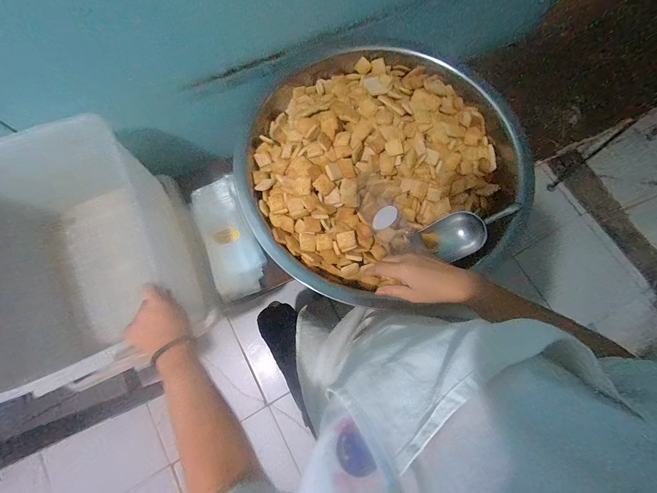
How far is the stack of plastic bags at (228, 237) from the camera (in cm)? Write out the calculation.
Edge pixels: (211, 182), (249, 295)
Physical size ≈ 31.4 cm
Size in pixels = √((249 - 211)² + (295 - 182)²) = 119 px
Focal length ≈ 280 px
Distance from the camera = focal length × physical size / size in pixels = 280 × 31.4 / 119 = 73.9 cm
